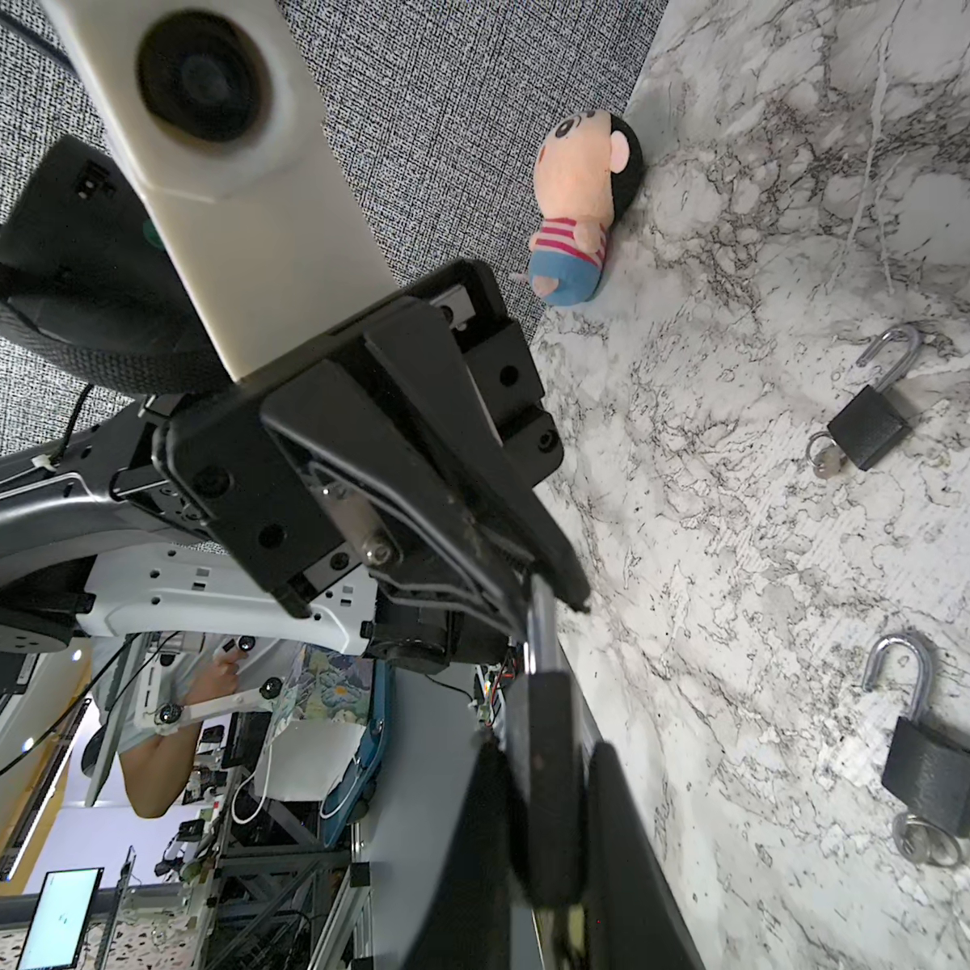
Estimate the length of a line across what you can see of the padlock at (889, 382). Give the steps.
Actual size ≈ 6.8 cm
Endpoints: (852, 462), (915, 328)
Apparent size = √((915 - 852)² + (462 - 328)²) = 148 px
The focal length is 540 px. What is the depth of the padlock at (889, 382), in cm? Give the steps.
Depth = focal length · actual size / apparent size = 540 · 6.8 / 148 = 24.8 cm
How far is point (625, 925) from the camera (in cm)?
5.8
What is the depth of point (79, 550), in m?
0.31
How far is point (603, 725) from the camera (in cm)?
39.9
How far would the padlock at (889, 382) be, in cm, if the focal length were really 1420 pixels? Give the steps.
Depth = focal length · actual size / apparent size = 1420 · 6.8 / 148 = 65.2 cm
